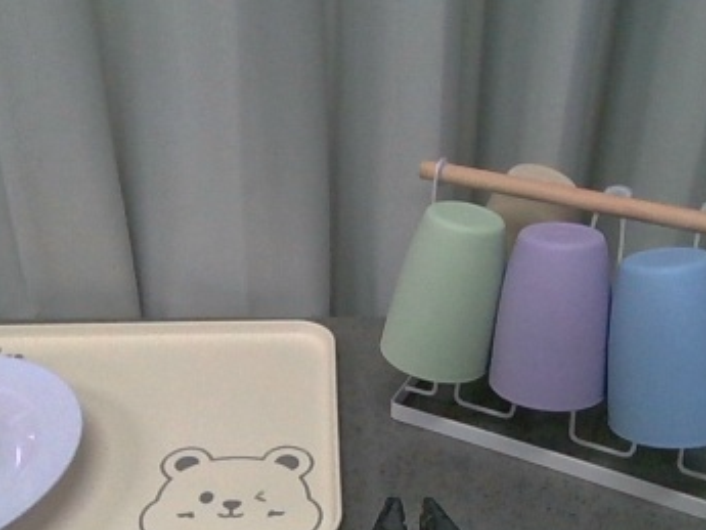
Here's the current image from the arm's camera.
How far back from the lens is point (7, 361)? [millimetres] Answer: 621
Out of point (541, 344) and point (700, 129), which one is the farther away? Answer: point (700, 129)
Between point (19, 240) and point (209, 3), what's the distance? [millimetres] Answer: 262
